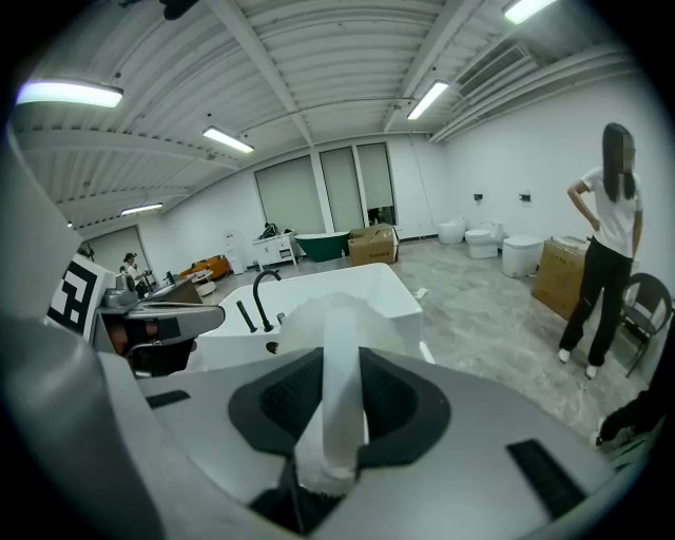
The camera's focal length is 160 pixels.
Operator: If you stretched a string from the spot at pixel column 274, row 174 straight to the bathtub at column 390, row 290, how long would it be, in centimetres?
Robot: It's about 421.8 cm.
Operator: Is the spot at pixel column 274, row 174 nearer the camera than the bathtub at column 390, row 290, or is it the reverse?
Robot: The bathtub at column 390, row 290.
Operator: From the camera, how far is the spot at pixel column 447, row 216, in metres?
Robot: About 3.578 m from the camera.
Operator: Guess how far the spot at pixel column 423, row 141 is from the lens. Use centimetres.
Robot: It's 300.8 cm away.
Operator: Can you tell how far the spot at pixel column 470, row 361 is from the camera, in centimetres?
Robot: Somewhere near 86.0 cm.
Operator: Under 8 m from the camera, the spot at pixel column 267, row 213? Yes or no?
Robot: yes
